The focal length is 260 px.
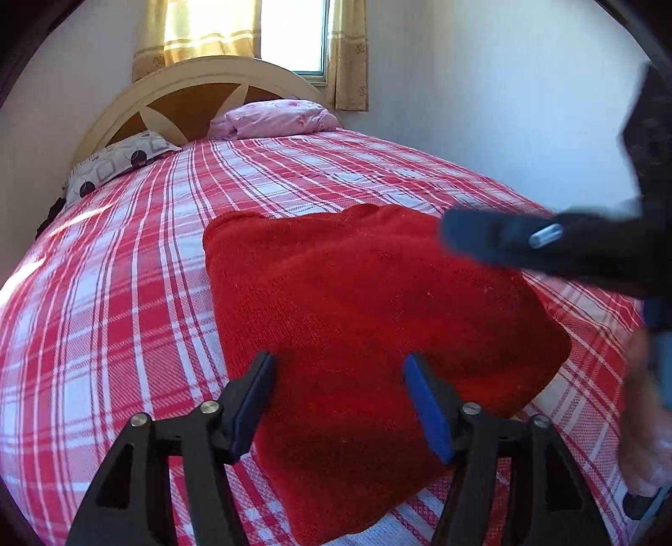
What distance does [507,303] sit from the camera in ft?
0.417

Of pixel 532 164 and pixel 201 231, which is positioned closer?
pixel 201 231

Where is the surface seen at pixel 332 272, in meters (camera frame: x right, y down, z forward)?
(-0.004, -0.010, 0.160)

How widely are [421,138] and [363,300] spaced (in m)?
2.089

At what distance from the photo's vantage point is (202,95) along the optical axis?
1009mm

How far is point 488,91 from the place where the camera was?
1.063 metres

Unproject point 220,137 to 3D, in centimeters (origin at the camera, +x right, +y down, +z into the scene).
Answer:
(-57.7, -74.0, 100.5)

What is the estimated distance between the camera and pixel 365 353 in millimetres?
118

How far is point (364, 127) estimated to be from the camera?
1.665m

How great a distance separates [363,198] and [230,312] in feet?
1.014

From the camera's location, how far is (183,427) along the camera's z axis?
0.063 metres

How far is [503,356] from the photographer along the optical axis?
113 mm

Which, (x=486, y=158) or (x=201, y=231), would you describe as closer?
(x=201, y=231)

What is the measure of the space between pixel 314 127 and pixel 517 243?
4.121 feet

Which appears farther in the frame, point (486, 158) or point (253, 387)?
point (486, 158)

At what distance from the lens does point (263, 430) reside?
0.094m

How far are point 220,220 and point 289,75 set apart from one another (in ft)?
5.116

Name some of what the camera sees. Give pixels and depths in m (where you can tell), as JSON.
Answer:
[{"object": "grey patterned pillow", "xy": [118, 162]}, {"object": "red knitted garment", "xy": [361, 319], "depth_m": 0.133}, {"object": "pink pillow", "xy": [277, 118], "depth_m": 0.958}, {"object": "cream headboard", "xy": [189, 88]}]
